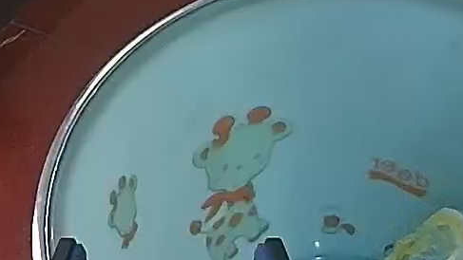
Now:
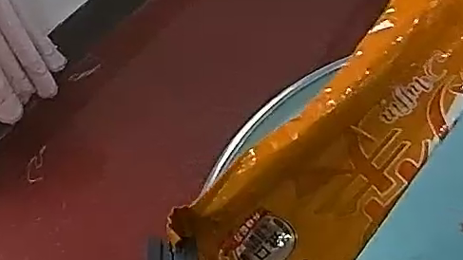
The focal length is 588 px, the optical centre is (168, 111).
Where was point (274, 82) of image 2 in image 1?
hidden
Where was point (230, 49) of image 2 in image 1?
[155, 10]
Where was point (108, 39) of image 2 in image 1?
[33, 4]
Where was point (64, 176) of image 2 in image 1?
out of view
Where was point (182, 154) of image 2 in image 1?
hidden
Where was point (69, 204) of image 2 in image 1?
out of view
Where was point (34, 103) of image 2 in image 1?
out of view
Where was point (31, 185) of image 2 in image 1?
out of view
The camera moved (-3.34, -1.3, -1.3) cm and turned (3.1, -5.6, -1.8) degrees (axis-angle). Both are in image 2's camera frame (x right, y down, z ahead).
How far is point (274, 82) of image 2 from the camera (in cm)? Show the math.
Same point in image 1: hidden, so can't triangulate
Depth: about 117.7 cm
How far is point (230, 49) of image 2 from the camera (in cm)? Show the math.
Same point in image 1: (155, 10)
Lens distortion: small
Without the rotation = (155, 10) rotated by (-3.1, 5.6, 1.8) degrees = (215, 43)
Disparity in x = 215 - 230 = -15 px
Pixels from centre = 215 - 168 = 47 px
Depth = (focal length * move right - pixels from centre * move ahead) / disparity = (588 * (-3.34) - 47 * (-1.3)) / (-15) = (-1963.92 - (-61.1)) / (-15) = -1902.82 / (-15) = 126.9 cm
